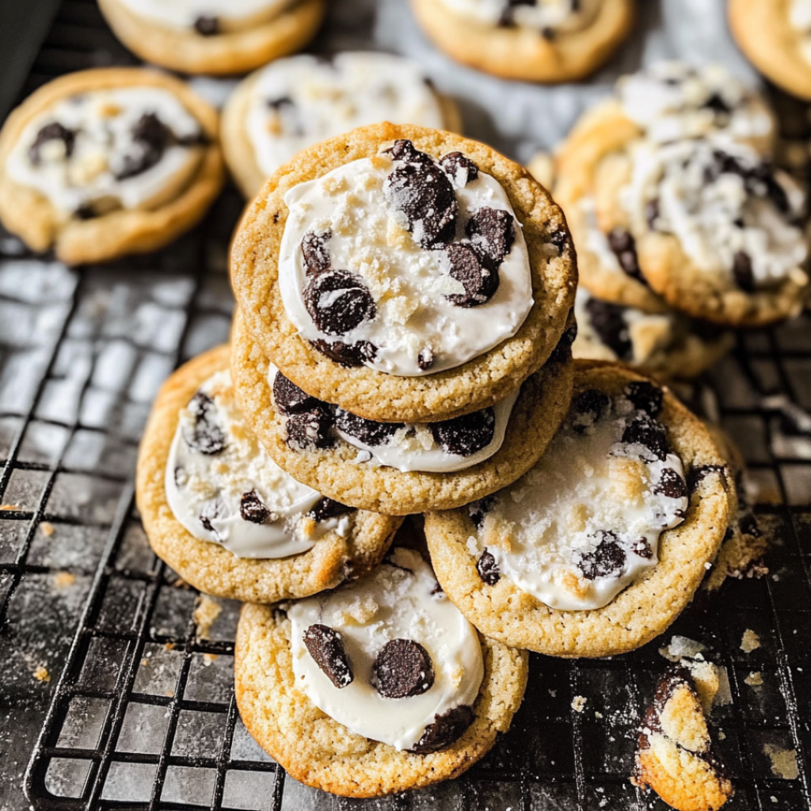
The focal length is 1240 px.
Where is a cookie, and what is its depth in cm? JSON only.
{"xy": [399, 447], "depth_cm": 28.7}
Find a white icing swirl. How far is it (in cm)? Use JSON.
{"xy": [401, 271], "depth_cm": 28.0}
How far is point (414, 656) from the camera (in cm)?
30.3
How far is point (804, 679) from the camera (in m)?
0.314
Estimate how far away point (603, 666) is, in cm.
31.1
